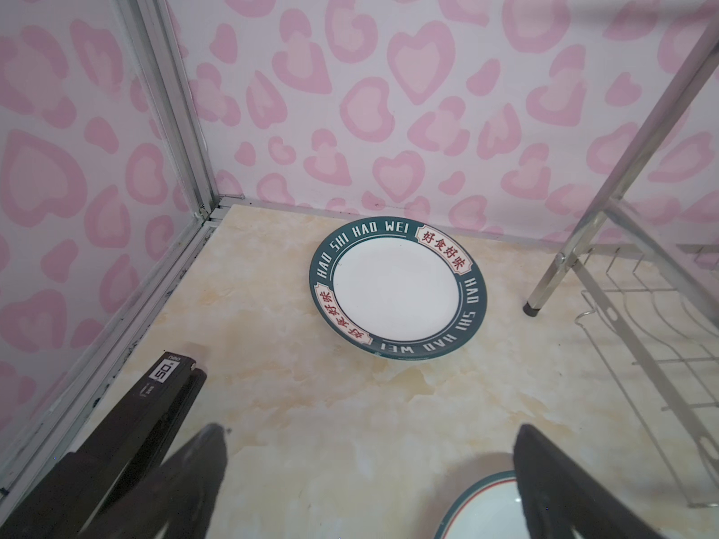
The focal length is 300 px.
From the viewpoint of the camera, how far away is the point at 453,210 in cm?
45.3

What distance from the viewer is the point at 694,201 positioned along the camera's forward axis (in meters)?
0.40

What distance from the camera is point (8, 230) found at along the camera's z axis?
0.25 meters

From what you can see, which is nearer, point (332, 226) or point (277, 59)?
point (277, 59)

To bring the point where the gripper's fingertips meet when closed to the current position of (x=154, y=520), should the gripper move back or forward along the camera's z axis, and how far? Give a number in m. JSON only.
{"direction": "back", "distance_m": 0.028}

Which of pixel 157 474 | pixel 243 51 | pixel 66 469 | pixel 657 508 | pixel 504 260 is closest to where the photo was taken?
pixel 157 474

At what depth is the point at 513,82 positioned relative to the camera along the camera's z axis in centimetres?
33.9

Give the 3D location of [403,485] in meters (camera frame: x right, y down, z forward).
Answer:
(0.034, 0.154, 0.230)

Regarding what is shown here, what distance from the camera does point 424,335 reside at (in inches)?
12.27

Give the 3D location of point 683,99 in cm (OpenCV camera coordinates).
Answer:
(21.0, -10.3, 19.0)

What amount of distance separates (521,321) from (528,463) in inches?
11.42

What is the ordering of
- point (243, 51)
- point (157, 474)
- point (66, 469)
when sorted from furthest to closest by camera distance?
point (243, 51) → point (66, 469) → point (157, 474)

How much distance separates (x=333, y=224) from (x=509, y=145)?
25.2cm

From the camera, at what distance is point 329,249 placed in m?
0.37

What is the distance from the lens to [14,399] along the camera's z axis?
26.7 centimetres

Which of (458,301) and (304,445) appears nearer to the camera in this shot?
(304,445)

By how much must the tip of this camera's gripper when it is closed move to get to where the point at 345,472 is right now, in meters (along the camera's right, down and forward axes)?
(-0.012, 0.096, 0.139)

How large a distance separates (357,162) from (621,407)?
1.284 feet

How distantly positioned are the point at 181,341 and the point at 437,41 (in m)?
0.39

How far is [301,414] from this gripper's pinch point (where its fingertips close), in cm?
18.5

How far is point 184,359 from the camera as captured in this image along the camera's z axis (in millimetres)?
251

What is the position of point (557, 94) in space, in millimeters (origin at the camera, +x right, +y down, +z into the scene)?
(228, -188, 342)

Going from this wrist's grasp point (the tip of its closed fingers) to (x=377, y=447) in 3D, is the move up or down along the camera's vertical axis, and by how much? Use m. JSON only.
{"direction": "down", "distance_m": 0.085}

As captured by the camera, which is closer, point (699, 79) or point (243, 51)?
point (699, 79)

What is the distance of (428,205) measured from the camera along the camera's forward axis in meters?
0.45

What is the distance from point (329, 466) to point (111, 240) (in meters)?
0.32

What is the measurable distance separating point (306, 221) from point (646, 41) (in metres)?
0.42
